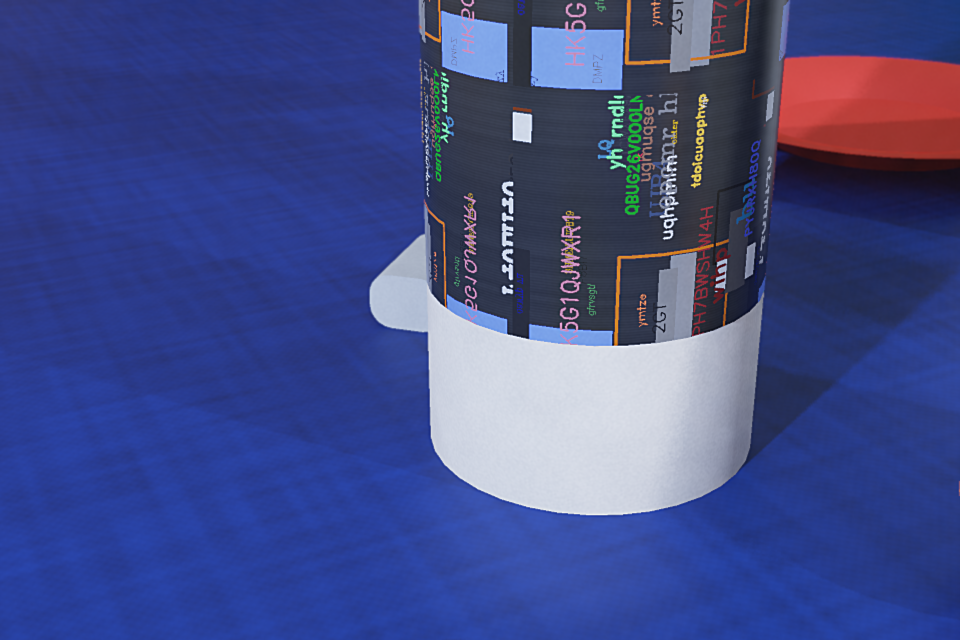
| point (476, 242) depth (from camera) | 0.266 metres. |
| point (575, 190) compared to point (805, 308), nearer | Point (575, 190). |
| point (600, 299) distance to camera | 0.259 metres. |
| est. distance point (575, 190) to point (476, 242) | 0.026 metres. |
